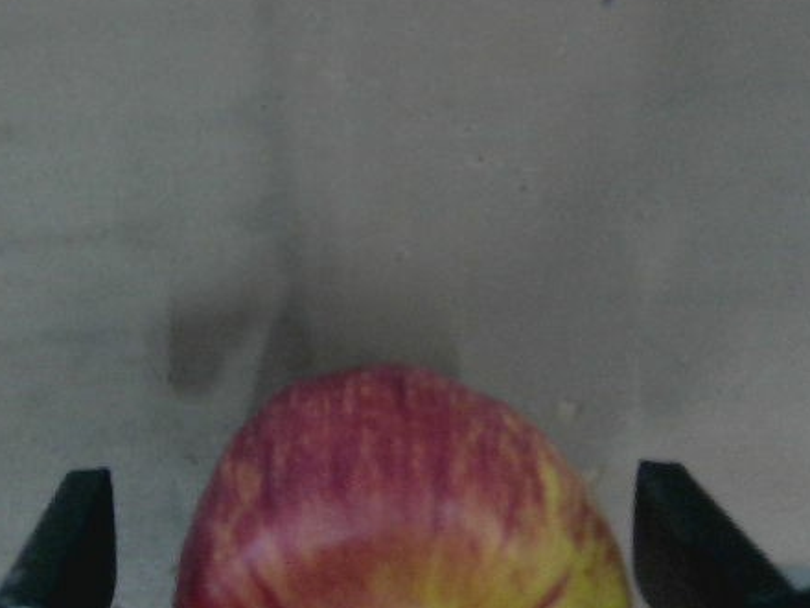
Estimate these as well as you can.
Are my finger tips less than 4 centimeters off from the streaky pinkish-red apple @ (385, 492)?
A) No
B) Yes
A) No
